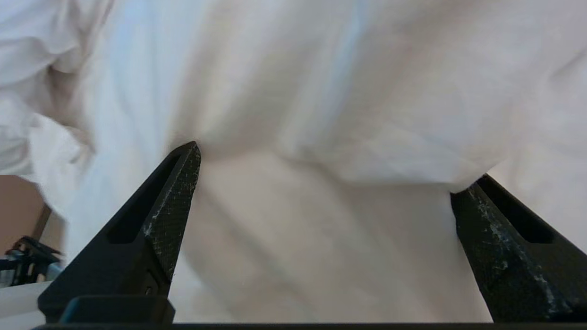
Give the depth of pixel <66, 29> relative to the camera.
45.4 centimetres.
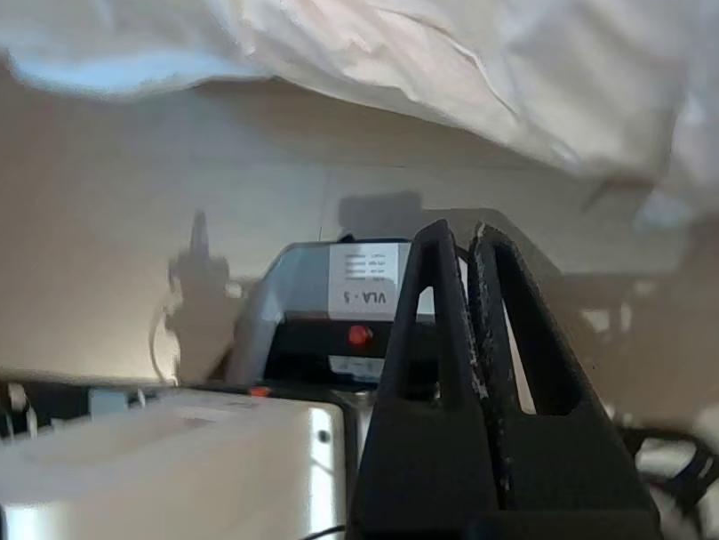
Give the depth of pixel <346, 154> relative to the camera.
106.6 centimetres.
